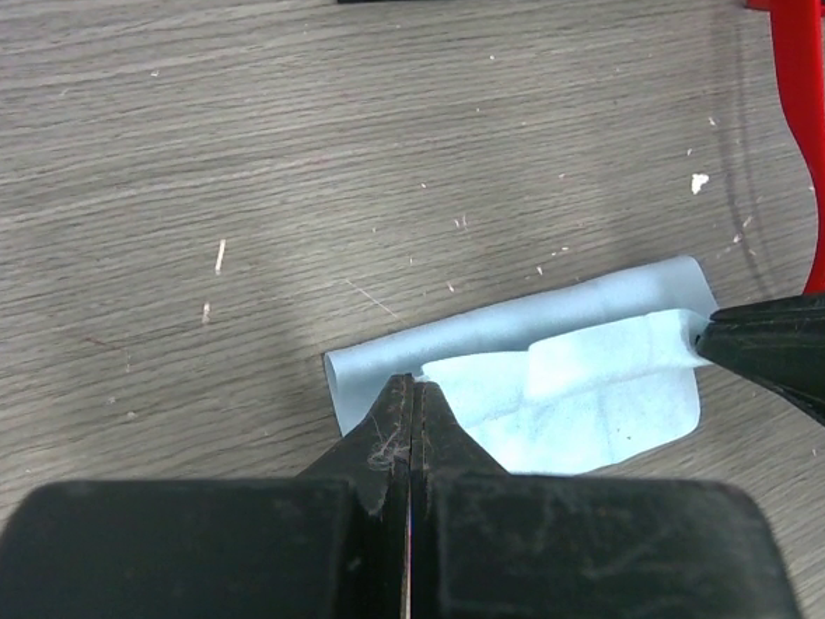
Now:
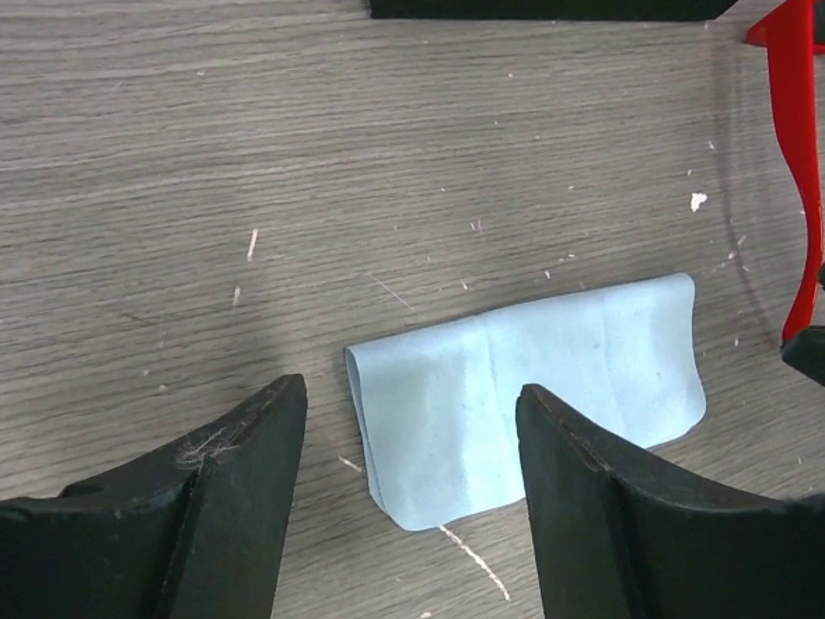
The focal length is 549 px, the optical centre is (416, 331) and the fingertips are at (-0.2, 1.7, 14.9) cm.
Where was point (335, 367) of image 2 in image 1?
[315, 382]
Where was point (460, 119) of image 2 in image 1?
[438, 109]
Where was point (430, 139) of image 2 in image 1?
[407, 132]
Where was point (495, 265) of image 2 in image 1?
[482, 264]
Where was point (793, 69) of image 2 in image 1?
[798, 32]
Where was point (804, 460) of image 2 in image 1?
[819, 451]
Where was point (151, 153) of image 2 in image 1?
[105, 164]
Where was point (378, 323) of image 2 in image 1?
[359, 333]
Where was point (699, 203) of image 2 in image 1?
[701, 185]
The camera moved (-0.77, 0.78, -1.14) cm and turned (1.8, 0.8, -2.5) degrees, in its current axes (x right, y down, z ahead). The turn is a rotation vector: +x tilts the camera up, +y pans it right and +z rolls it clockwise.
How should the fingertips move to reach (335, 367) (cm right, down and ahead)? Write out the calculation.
In image 1: (315, 382)
Lens distortion: small
Without the rotation = (315, 382) rotated by (-1.8, -0.8, 2.5) degrees = (304, 395)
Disparity in x = 304 - 335 = -31 px
Pixels from centre = 304 - 416 = -112 px
Depth = (focal length × move right - pixels from centre × move ahead) / disparity = (549 × (-0.77) - (-112) × (-1.14)) / (-31) = (-422.73 - 127.68) / (-31) = -550.41 / (-31) = 17.8 cm
Right of the camera = (x - centre x) × depth / focal length = (335 - 416) × 17.8 / 549 = -2.6 cm
Down from the camera = (y - centre y) × depth / focal length = (367 - 331) × 17.8 / 549 = 1.2 cm
Offset = (right, down, depth) - fingertips = (-2.6, 1.2, 17.8) - (-0.2, 1.7, 14.9) = (-2.4, -0.5, 2.9) cm
Between the fingers? no
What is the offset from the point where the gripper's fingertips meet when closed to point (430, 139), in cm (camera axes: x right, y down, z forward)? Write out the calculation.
In image 1: (407, 132)
Lens distortion: small
Without the rotation = (407, 132) rotated by (-1.8, -0.8, 2.5) degrees = (408, 151)
Disparity in x = 408 - 430 = -22 px
Pixels from centre = 408 - 416 = -8 px
Depth = (focal length × move right - pixels from centre × move ahead) / disparity = (549 × (-0.77) - (-8) × (-1.14)) / (-22) = (-422.73 - 9.12) / (-22) = -431.85 / (-22) = 19.6 cm
Right of the camera = (x - centre x) × depth / focal length = (430 - 416) × 19.6 / 549 = 0.5 cm
Down from the camera = (y - centre y) × depth / focal length = (139 - 331) × 19.6 / 549 = -6.9 cm
Offset = (right, down, depth) - fingertips = (0.5, -6.9, 19.6) - (-0.2, 1.7, 14.9) = (0.7, -8.6, 4.7) cm
Between the fingers? no
